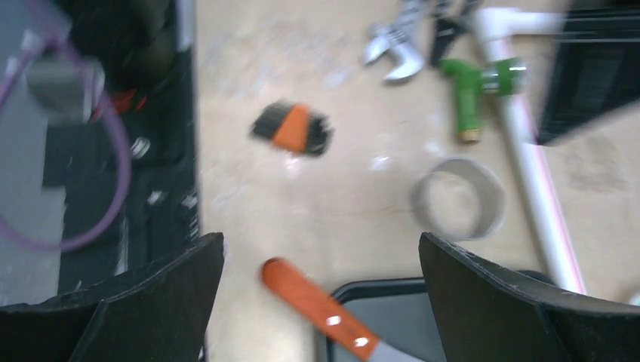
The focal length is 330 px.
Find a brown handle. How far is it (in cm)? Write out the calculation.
Location: (285, 280)
Edges: (308, 320), (328, 296)
Size in pixels = sqrt((328 - 308)^2 + (320 - 296)^2) = 31 px
True size: about 2.4 cm
Depth = focal length * true size / size in pixels = 330 * 2.4 / 31 = 25.5 cm
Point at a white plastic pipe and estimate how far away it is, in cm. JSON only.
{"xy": [500, 23], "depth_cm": 38.3}
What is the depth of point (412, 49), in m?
0.379
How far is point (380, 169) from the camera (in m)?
0.344
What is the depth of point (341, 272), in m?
0.309
